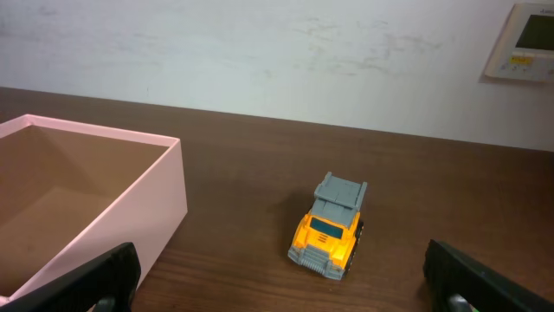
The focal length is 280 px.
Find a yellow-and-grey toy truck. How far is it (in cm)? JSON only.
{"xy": [330, 226], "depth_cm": 27.2}
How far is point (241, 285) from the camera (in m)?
0.269
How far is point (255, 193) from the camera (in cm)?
39.2
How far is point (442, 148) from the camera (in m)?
0.564
